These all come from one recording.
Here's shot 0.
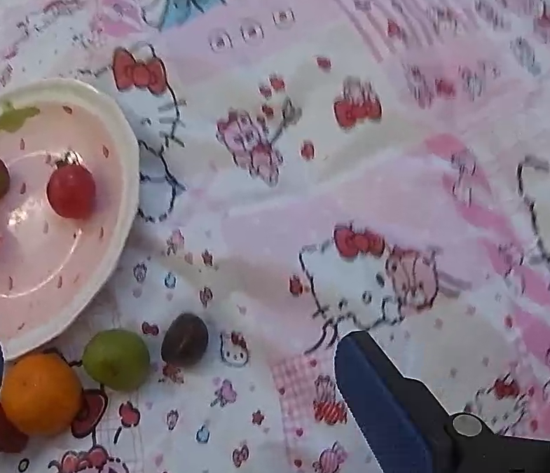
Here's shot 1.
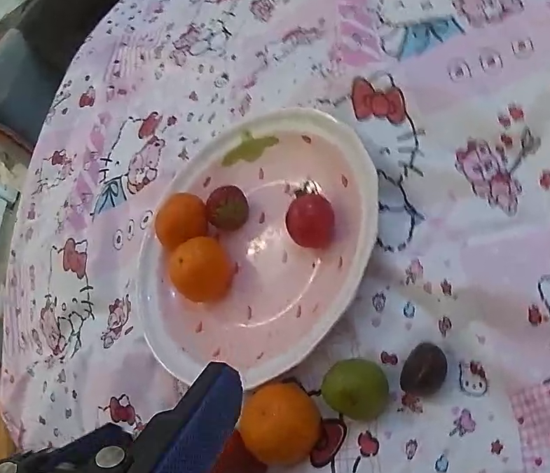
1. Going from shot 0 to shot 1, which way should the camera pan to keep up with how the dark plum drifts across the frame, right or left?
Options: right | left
right
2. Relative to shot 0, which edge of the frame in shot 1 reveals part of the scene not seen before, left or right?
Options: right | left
left
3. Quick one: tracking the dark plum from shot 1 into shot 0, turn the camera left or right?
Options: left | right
left
